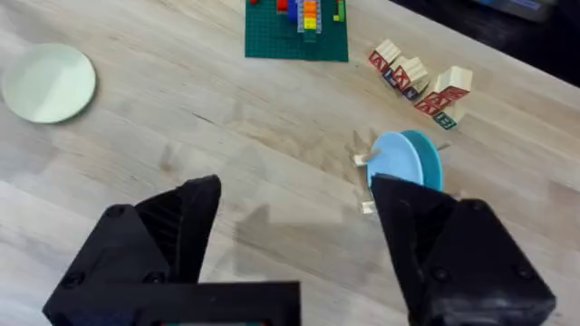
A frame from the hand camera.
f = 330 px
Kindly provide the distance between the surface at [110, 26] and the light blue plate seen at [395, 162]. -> The direct distance between the surface at [110, 26] and the light blue plate seen at [395, 162] works out to 17.5 inches.
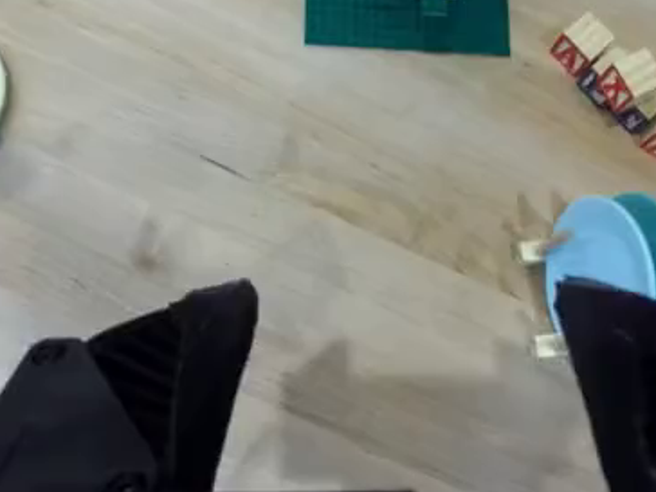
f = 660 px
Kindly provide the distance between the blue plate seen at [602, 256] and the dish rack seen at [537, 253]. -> The direct distance between the blue plate seen at [602, 256] and the dish rack seen at [537, 253] works out to 2.4 inches.
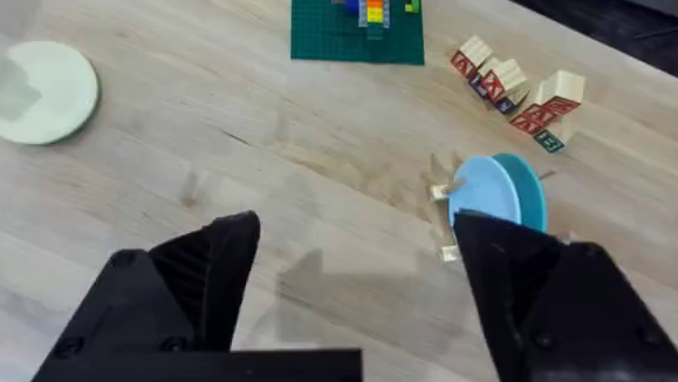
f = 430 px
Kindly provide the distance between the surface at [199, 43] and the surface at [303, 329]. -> The direct distance between the surface at [199, 43] and the surface at [303, 329] works out to 13.3 inches.
